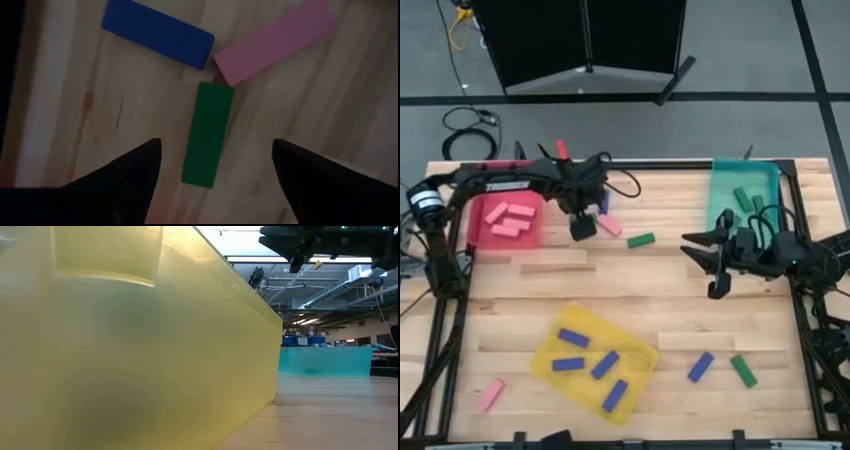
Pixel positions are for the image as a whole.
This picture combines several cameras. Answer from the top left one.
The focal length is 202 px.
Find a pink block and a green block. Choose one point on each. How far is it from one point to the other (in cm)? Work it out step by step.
Pink block: pixel (277, 40), depth: about 12.8 cm
Green block: pixel (208, 134), depth: about 14.0 cm
Offset across the image: about 7.5 cm
Depth offset = 14.0 - 12.8 = 1.2 cm
Distance = sqrt(offset across the image^2 + depth offset^2) = sqrt(7.5^2 + 1.2^2) = 7.6 cm
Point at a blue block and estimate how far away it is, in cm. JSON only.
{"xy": [158, 32], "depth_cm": 13.2}
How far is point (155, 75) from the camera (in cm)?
15.2
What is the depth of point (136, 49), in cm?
15.0
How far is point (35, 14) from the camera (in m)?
0.153
